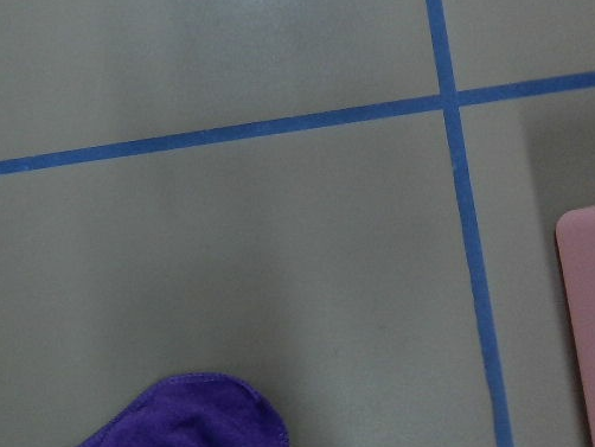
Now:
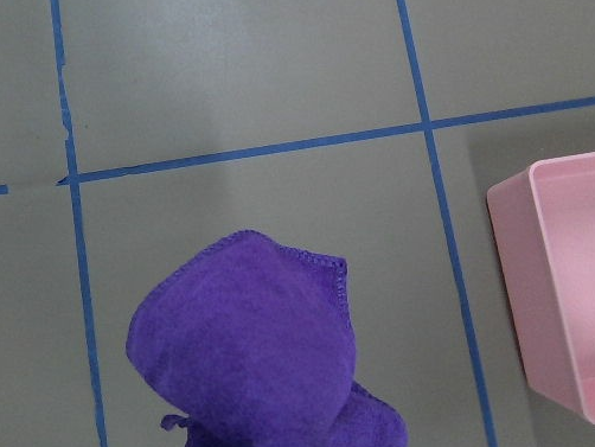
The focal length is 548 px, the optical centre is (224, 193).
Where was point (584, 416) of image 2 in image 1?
out of view
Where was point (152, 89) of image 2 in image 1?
out of view
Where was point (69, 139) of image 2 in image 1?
out of view
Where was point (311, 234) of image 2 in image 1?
[235, 283]
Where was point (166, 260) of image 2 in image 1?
[7, 316]
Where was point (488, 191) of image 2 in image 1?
[560, 222]
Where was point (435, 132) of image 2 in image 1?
[464, 111]
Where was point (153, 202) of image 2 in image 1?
out of view
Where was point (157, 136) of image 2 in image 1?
[1, 121]
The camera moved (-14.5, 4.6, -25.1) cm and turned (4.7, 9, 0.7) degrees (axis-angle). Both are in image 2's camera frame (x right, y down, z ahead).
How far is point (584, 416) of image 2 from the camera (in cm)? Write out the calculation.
In image 1: out of view, so can't triangulate
Depth by eye ≈ 48.9 cm
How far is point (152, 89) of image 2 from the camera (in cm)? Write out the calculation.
In image 1: out of view, so can't triangulate
Depth by eye ≈ 62.7 cm
